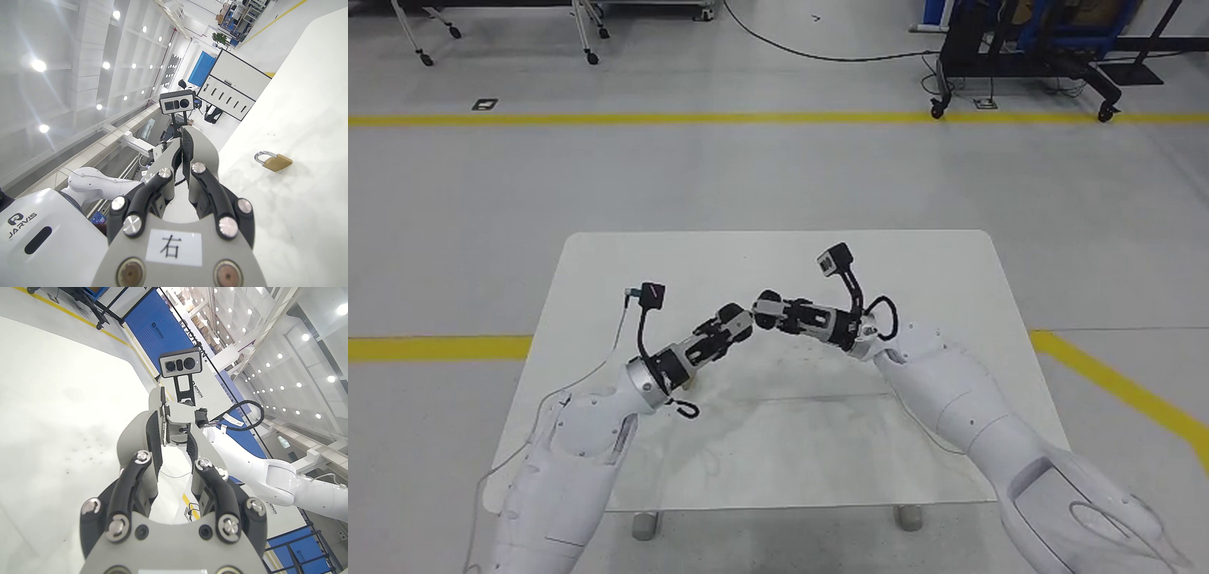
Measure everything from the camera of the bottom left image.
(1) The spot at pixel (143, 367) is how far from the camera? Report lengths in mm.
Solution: 3060 mm.
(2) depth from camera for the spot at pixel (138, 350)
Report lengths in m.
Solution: 3.203 m.
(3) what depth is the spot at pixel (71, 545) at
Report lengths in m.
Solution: 0.208 m.
